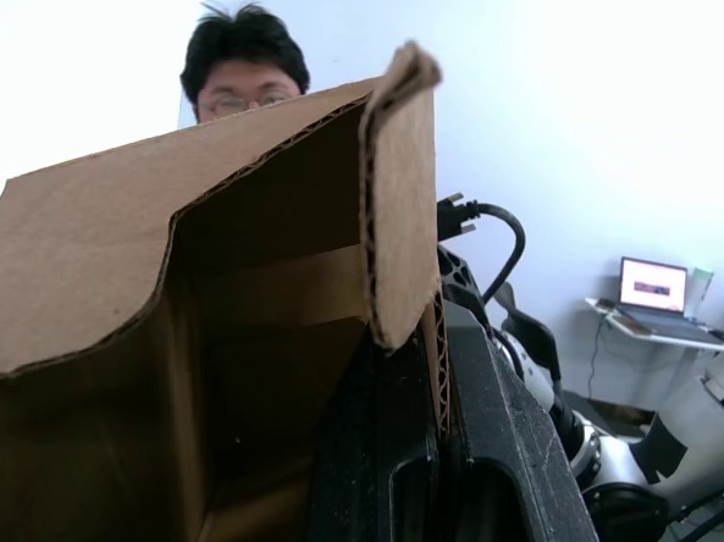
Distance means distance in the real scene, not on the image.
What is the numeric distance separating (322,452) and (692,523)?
43.1cm

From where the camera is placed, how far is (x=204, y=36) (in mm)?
768

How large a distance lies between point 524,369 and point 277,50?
0.656 metres

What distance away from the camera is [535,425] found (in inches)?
2.62

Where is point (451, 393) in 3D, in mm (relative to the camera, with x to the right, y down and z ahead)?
(13, 17, 68)

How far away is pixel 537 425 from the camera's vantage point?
0.067 metres

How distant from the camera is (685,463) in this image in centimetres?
33.4

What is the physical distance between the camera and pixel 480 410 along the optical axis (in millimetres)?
65

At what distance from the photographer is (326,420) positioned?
0.065m

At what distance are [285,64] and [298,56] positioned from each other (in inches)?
1.30

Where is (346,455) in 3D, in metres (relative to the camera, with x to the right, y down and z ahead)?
(-0.002, 0.024, 0.061)

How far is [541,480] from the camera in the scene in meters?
0.060

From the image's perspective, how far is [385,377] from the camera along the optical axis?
0.223ft

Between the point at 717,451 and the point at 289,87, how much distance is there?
0.718 meters

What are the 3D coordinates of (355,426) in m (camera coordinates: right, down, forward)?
(-0.001, 0.021, 0.064)

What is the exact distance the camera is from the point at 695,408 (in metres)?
0.336
